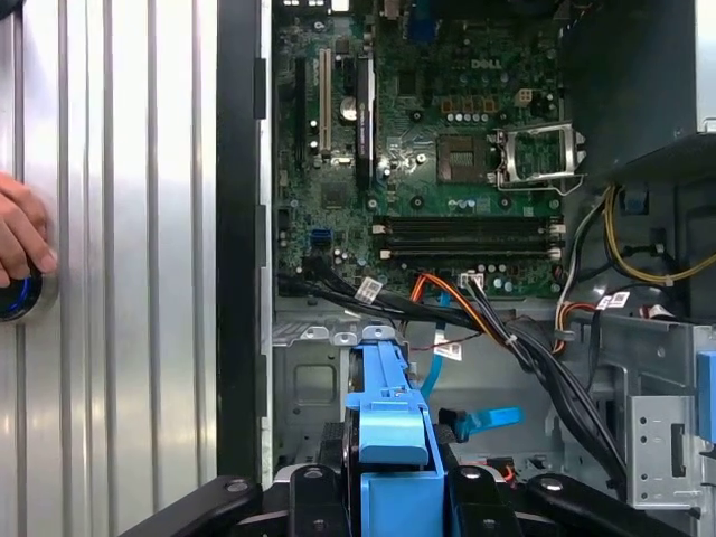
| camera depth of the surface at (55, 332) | 39 centimeters |
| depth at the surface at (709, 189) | 36 centimeters |
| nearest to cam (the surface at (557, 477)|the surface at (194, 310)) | the surface at (557, 477) |
